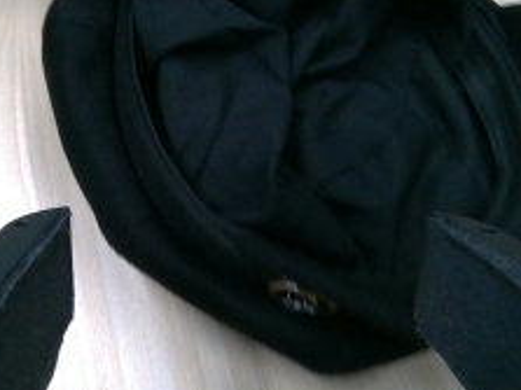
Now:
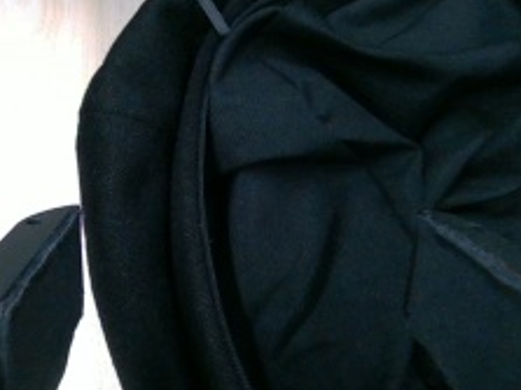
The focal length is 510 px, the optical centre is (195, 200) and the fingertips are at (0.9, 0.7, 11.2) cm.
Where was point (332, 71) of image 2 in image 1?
out of view
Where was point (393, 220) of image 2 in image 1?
[271, 78]
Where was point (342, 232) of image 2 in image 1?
[235, 87]
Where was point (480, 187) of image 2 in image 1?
[331, 57]
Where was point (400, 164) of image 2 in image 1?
[272, 42]
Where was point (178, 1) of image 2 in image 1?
out of view
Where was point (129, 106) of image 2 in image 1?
[78, 18]
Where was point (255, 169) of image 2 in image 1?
[173, 56]
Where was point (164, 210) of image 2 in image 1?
[110, 85]
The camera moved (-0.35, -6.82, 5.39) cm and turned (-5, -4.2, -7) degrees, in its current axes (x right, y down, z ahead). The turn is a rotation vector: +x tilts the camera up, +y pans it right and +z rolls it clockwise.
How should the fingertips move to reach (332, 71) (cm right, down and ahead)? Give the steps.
Same point in image 1: out of view, so can't triangulate
Estimated depth ≈ 15.7 cm
Right of the camera = (x − centre x) × depth ÷ focal length = (332 − 195) × 15.7 ÷ 510 = 4.2 cm
Down from the camera = (y − centre y) × depth ÷ focal length = (71 − 200) × 15.7 ÷ 510 = -4.0 cm
From the fingertips = (right, down, depth) − fingertips = (4.2, -4.0, 15.7) − (0.9, 0.7, 11.2) = (3.3, -4.7, 4.5) cm
Is that point where the fingertips would close? no
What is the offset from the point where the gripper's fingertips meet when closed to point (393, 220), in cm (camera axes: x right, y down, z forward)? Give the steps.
Same point in image 1: (271, 78)
Lens distortion: small
With the camera's turn undone = (271, 78) rotated by (5, 4.2, 7) degrees = (330, 41)
Disparity in y = 41 − 220 = -179 px
Pixels from centre = 41 − 200 = -159 px
Depth = (focal length × move down − pixels from centre × move ahead) ÷ disparity = (510 × (-6.82) − (-159) × 5.39) ÷ (-179) = (-3478.2 − (-857.01)) ÷ (-179) = -2621.19 ÷ (-179) = 14.6 cm
Right of the camera = (x − centre x) × depth ÷ focal length = (393 − 195) × 14.6 ÷ 510 = 5.7 cm
Down from the camera = (y − centre y) × depth ÷ focal length = (220 − 200) × 14.6 ÷ 510 = 0.6 cm
From the fingertips = (right, down, depth) − fingertips = (5.7, 0.6, 14.6) − (0.9, 0.7, 11.2) = (4.8, -0.1, 3.4) cm
Is that point where the fingertips would close? no
